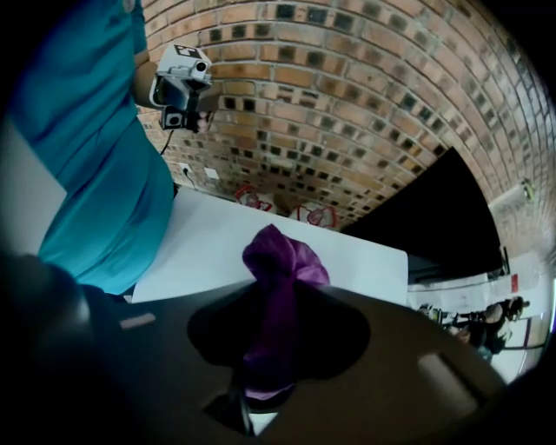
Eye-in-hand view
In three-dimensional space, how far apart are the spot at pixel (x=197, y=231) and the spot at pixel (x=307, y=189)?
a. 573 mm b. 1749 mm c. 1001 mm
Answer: a
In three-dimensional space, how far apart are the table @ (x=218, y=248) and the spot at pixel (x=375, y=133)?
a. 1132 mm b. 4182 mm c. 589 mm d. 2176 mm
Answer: c
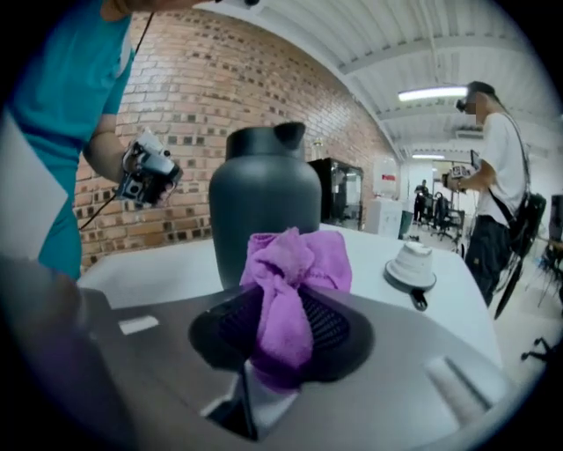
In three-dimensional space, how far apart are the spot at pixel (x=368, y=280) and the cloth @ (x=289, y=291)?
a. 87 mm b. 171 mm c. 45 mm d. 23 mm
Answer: b
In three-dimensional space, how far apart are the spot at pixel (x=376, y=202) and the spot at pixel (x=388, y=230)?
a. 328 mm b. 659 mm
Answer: a
